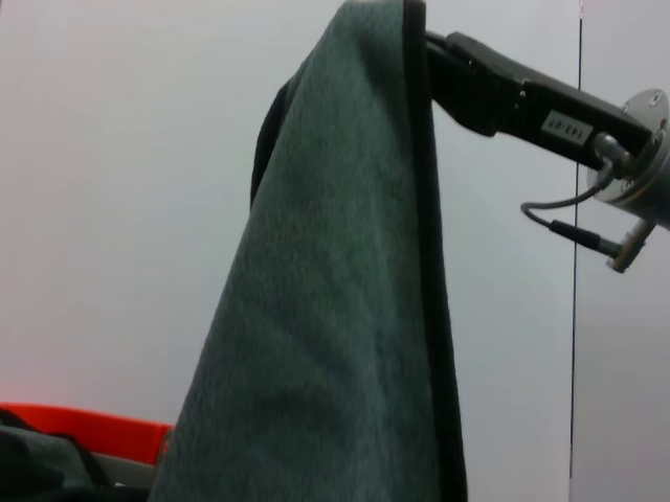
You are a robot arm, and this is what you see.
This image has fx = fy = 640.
- In this picture, how far from the camera is the point at (587, 482)? No need to be exact.
- Approx. 0.86 metres
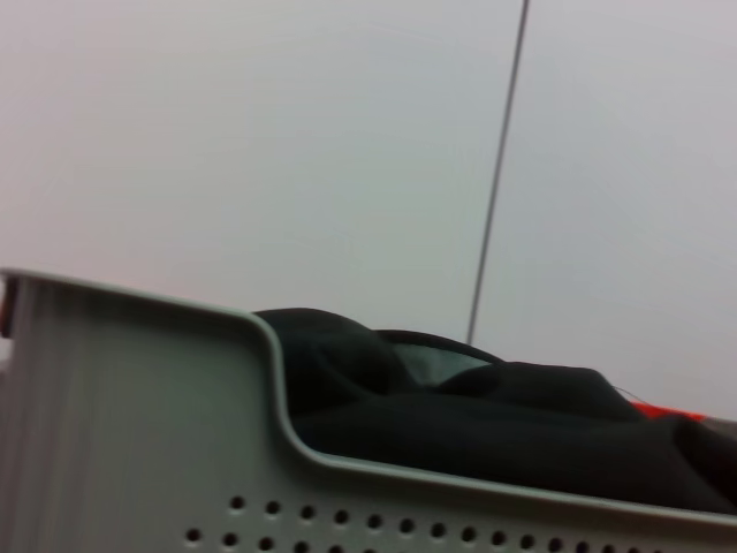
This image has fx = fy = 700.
- In this picture, how far from the camera is the storage box at (128, 451)? No need to be exact.
- Approx. 0.19 metres
